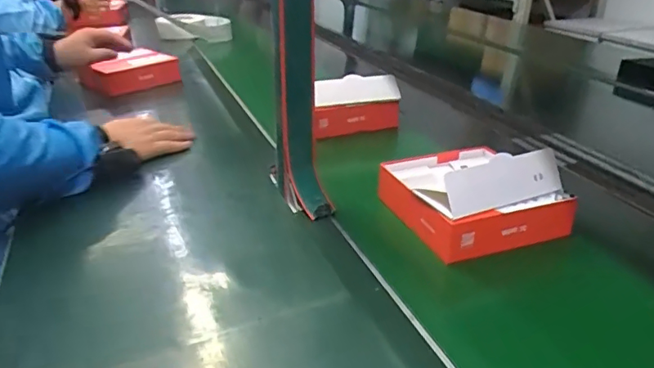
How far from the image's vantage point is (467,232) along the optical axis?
60.5 cm

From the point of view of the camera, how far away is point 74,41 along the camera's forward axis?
3.561ft

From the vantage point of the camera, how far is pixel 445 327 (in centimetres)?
63.9

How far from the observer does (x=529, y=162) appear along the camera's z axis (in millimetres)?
640

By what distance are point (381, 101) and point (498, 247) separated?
0.455 m

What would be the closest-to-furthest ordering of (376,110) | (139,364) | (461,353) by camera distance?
(139,364) < (461,353) < (376,110)

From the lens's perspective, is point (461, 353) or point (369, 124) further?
point (369, 124)

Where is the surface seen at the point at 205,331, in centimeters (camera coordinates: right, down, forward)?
(-11.7, 14.2, 50.4)

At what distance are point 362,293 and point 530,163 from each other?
0.880ft

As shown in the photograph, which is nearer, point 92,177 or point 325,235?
point 325,235

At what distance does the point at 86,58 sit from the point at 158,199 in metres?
0.566

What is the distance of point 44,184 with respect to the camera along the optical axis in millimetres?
752

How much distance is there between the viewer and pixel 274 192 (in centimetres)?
75.5

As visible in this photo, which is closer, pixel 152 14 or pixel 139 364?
pixel 139 364

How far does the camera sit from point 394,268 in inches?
28.42

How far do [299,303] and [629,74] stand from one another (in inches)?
48.49

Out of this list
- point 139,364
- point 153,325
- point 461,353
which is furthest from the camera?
point 461,353

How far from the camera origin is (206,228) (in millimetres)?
660

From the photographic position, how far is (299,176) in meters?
0.730

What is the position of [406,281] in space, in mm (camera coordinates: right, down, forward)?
(104, 128, 685)

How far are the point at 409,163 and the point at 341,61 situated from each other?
117.1 centimetres

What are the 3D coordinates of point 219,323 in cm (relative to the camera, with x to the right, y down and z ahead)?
(-10.5, 13.6, 51.3)

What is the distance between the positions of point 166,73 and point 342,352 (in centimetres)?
99.4
